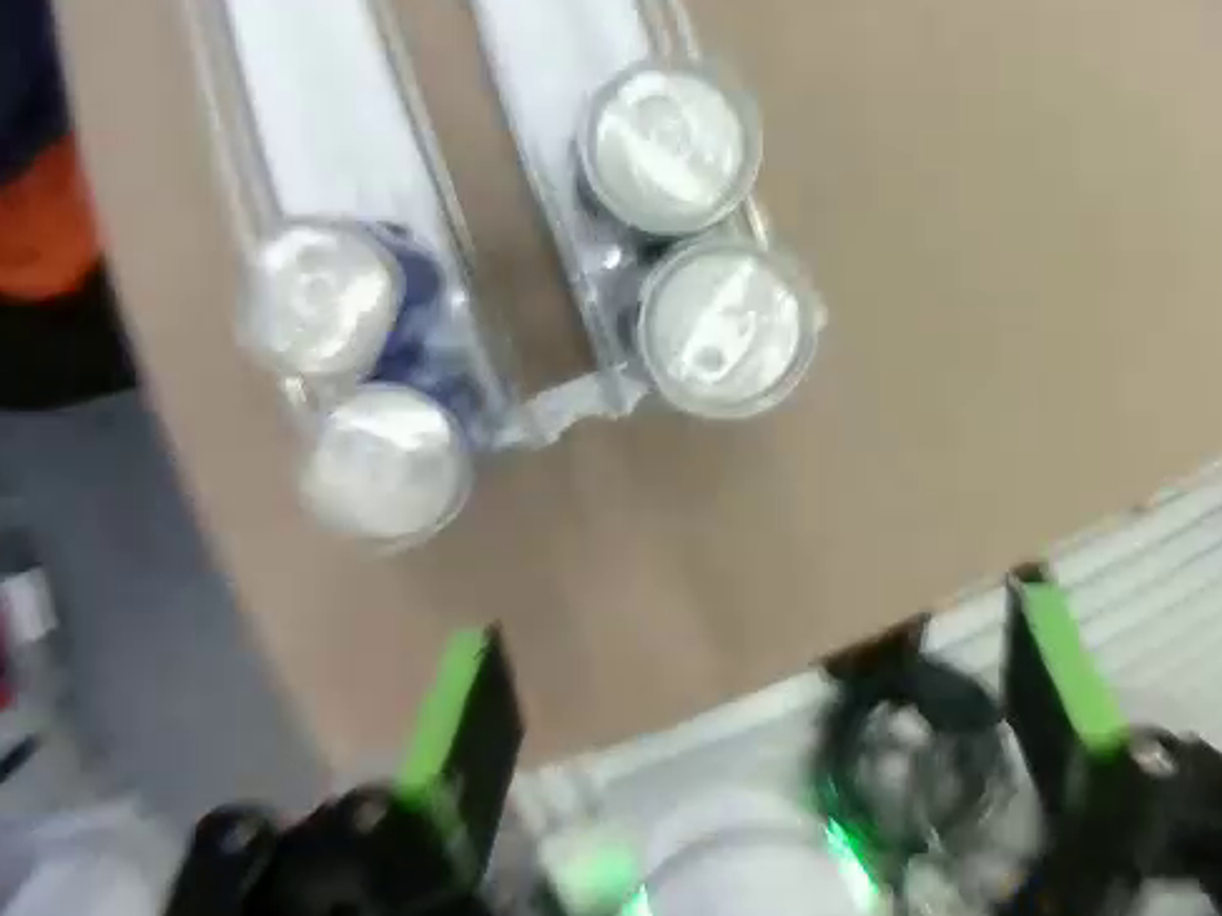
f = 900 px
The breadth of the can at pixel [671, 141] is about 5 centimeters.
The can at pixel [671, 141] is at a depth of 26 centimeters.
